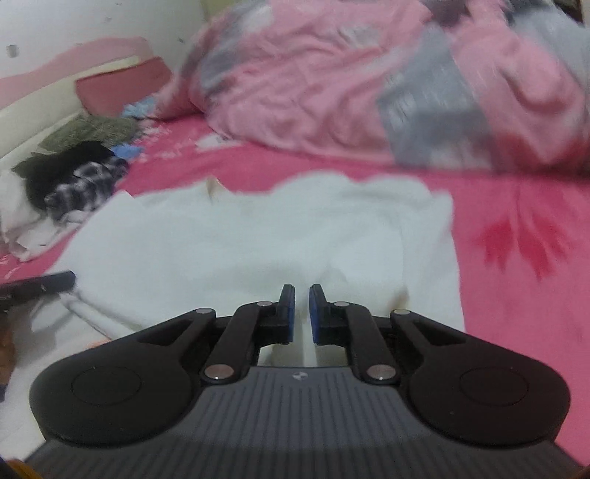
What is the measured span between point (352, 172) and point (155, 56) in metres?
1.568

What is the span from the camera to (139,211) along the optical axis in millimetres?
343

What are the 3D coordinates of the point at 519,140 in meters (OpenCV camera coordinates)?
(0.279, -0.111, 0.254)

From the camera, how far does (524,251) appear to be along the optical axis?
0.195 meters

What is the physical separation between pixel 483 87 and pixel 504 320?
278mm

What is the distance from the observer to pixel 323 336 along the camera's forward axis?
90 millimetres

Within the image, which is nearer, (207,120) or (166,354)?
(166,354)

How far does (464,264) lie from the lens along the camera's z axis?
0.202 meters

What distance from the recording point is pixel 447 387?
0.157 feet

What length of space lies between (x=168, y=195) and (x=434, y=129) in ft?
1.236

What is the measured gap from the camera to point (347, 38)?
0.530 metres

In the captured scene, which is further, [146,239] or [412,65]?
[412,65]

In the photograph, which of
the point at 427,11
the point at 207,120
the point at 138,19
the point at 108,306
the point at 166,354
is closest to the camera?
the point at 166,354

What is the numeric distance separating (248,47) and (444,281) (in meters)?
0.723

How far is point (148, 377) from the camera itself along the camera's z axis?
50mm

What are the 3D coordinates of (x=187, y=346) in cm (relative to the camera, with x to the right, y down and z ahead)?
(-3.1, 3.2, 6.6)

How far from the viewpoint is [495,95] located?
250 mm

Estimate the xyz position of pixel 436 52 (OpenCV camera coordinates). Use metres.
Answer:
(0.219, -0.283, 0.338)

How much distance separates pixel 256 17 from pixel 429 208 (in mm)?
711

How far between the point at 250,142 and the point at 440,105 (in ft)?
1.173

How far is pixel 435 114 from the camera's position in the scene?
0.982ft

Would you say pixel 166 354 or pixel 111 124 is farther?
pixel 111 124

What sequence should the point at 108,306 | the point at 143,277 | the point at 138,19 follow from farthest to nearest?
the point at 138,19, the point at 143,277, the point at 108,306
